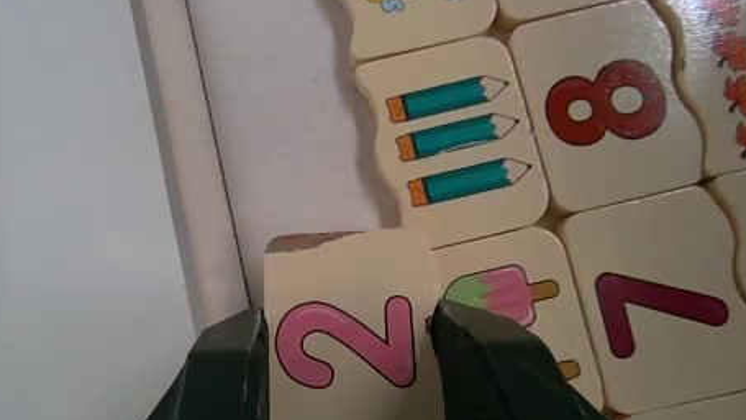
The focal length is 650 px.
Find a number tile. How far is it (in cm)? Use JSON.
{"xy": [677, 338], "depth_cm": 11.2}
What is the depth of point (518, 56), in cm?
11.8
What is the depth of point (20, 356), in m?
0.13
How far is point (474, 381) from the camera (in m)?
0.08
